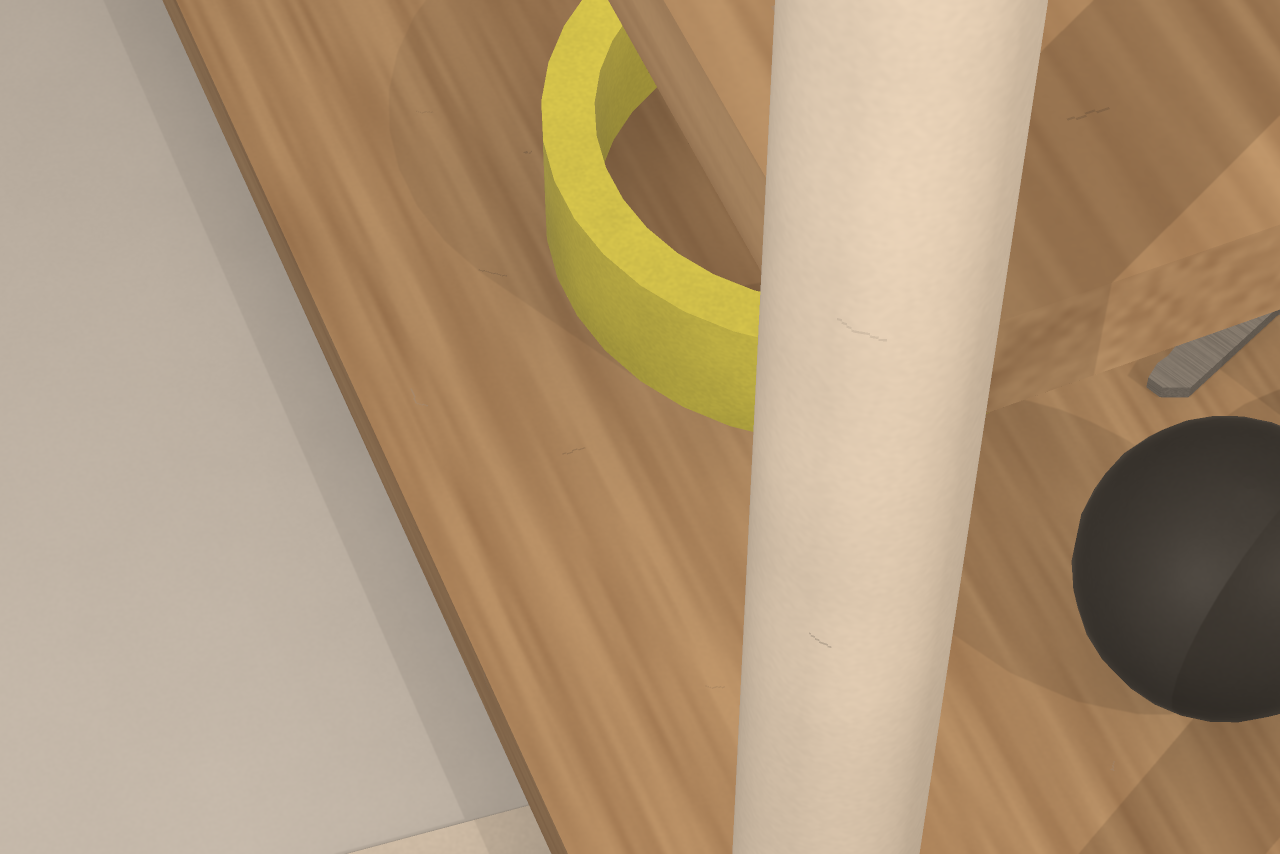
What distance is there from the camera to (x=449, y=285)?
1.667ft

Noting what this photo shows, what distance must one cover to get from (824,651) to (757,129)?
0.140 ft

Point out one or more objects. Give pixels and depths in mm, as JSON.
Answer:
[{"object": "ball", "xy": [1188, 568], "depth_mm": 433}]

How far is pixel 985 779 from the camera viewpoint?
457mm

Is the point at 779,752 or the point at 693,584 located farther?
the point at 693,584

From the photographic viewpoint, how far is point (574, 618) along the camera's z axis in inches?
18.61

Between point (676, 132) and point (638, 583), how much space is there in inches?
3.44

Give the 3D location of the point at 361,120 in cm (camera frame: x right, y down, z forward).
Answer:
(-4.6, -5.0, 52.8)

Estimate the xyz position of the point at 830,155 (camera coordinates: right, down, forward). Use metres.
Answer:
(0.013, -0.018, 0.214)

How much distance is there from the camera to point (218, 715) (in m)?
0.48

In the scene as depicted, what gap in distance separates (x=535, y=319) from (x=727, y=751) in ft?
0.27

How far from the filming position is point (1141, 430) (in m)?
0.49

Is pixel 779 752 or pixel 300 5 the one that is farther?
pixel 300 5

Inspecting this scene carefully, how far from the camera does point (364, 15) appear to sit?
0.54 metres

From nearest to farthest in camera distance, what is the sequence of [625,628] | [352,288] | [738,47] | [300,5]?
[738,47]
[625,628]
[352,288]
[300,5]

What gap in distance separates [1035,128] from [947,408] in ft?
0.11

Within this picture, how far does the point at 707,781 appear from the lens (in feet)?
1.50

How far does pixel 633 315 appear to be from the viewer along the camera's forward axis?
48.6 centimetres
